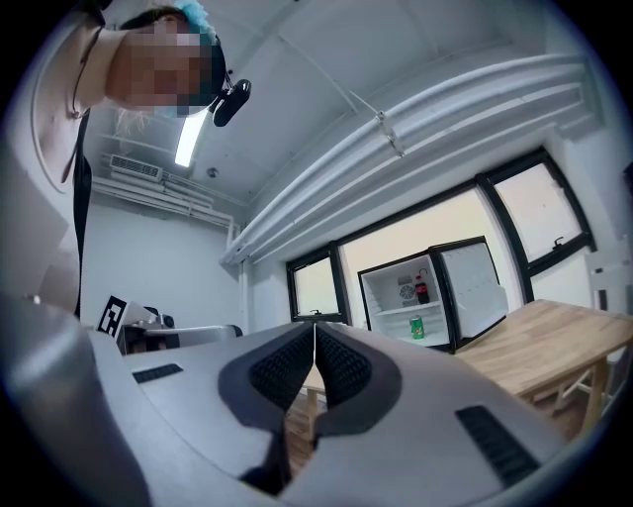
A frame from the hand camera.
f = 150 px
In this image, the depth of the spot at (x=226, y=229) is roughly 2769 mm.
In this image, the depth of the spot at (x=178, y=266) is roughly 1873 mm.
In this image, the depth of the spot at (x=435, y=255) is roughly 551 mm.
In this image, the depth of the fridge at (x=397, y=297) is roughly 847 mm.
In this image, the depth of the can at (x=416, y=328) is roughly 633 mm.
